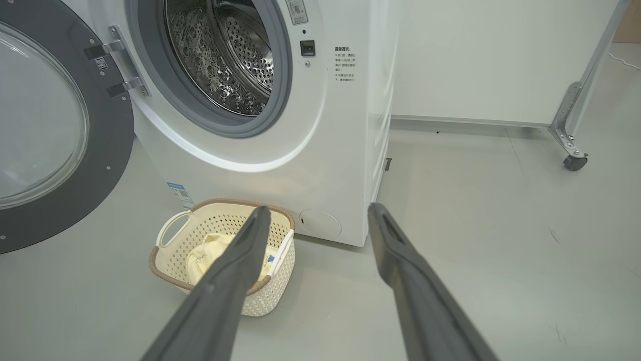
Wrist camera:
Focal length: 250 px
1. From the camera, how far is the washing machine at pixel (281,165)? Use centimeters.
51.9 centimeters
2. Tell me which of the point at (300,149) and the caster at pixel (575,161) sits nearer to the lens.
The point at (300,149)
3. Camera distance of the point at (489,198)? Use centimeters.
73.4 centimeters
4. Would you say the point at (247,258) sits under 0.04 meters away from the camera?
Nope
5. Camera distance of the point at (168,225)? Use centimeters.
55.9 centimeters
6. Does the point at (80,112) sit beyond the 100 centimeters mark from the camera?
Nope
